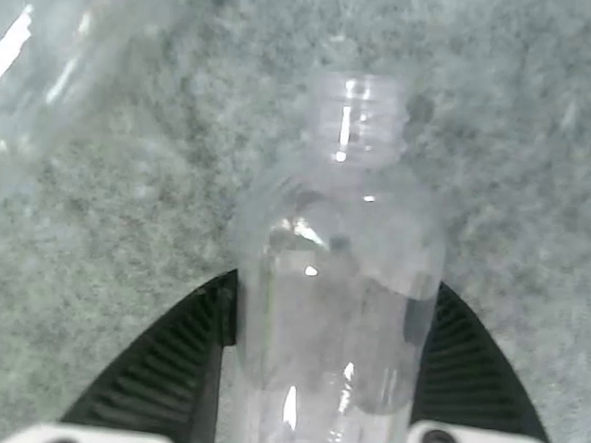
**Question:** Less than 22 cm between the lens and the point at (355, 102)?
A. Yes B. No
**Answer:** A

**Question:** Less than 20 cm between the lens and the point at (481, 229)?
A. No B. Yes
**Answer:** B

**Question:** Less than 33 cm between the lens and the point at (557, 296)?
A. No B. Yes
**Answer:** B

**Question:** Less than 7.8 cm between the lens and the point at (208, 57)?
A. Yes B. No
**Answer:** B

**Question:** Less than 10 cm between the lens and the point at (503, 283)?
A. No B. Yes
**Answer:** A

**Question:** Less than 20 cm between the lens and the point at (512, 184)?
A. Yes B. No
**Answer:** A

